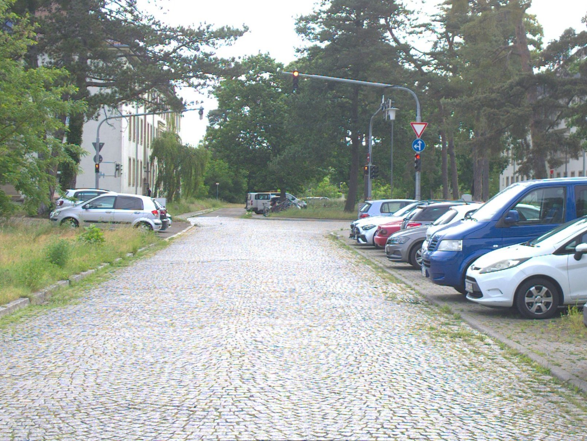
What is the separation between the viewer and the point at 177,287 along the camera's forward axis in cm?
2077

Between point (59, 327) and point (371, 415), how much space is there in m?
6.75

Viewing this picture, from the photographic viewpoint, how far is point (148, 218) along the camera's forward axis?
42.4 metres

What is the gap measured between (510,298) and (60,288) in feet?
23.0

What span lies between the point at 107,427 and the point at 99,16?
172 feet

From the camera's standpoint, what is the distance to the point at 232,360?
11644 millimetres

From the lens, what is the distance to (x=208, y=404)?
9.15 metres

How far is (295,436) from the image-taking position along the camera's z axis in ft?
26.8

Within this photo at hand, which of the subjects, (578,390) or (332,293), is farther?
(332,293)

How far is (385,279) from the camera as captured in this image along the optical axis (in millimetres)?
24585

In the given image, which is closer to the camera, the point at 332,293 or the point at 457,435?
the point at 457,435

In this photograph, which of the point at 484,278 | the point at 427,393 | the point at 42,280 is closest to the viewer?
the point at 427,393

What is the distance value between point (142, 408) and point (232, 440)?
116 cm

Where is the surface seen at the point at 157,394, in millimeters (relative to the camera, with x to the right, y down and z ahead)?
(-1023, 1302, 9461)

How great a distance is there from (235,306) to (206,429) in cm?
891

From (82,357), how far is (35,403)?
2.70 metres

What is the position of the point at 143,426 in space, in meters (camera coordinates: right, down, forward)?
(-1.00, 1.37, 8.41)

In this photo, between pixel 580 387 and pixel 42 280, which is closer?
pixel 580 387

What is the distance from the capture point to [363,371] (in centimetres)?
1107

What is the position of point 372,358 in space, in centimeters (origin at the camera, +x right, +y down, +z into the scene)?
(75, 131, 1200)

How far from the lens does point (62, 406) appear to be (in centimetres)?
910

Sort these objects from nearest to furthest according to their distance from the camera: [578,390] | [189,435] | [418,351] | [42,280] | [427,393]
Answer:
[189,435], [427,393], [578,390], [418,351], [42,280]

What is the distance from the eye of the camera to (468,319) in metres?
17.3
